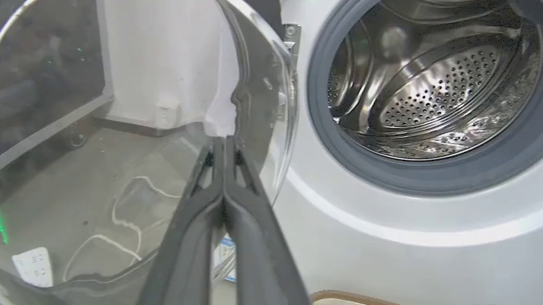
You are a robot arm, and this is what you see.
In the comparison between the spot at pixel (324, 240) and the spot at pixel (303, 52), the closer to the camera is the spot at pixel (303, 52).
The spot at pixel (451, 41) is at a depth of 709 mm.
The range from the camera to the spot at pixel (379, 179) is 516 mm.
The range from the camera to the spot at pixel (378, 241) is 546 mm.
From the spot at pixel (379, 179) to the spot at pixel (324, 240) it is 139 mm.
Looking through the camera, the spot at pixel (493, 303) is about 565 mm away.
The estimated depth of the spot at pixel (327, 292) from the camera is 539 mm.
